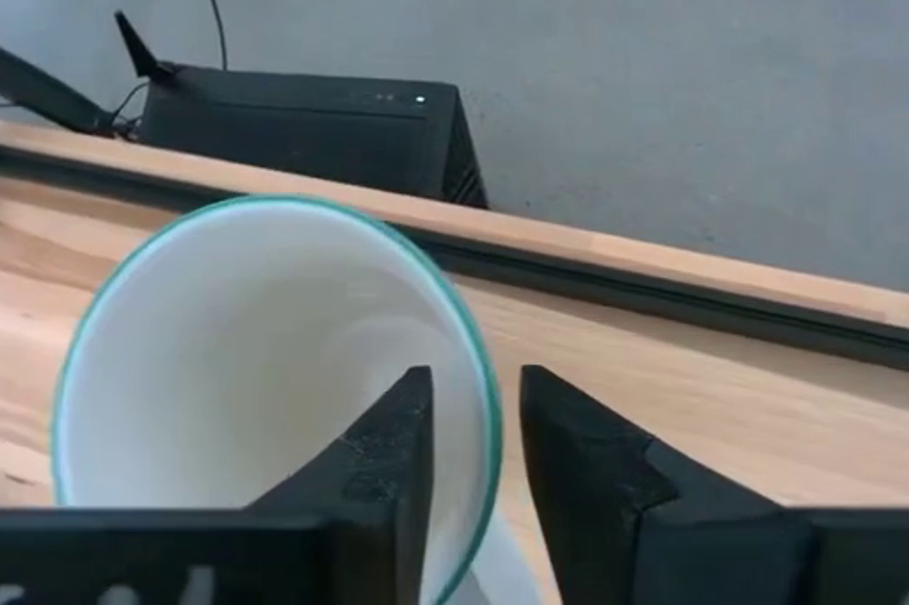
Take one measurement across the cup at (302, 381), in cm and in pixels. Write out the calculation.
True span ≈ 8.3 cm
Edge pixels: (80, 323), (501, 434)
Apparent span = sqrt((501 - 80)^2 + (434 - 323)^2) = 435 px
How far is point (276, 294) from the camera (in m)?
0.14
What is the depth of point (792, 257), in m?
1.04
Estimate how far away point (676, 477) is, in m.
0.06
